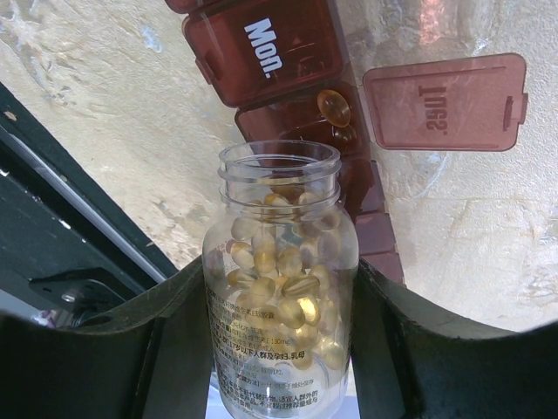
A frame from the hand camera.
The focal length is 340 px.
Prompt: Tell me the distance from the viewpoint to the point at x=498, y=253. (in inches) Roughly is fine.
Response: 7 in.

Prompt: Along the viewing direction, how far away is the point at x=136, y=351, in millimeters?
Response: 60 mm.

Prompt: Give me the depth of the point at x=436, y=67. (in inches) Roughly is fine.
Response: 3 in.

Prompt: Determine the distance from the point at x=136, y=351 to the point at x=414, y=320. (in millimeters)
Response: 56 mm.

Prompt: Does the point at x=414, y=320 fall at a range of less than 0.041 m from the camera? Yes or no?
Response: No.

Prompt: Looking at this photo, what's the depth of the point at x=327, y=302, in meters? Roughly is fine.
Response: 0.10 m.

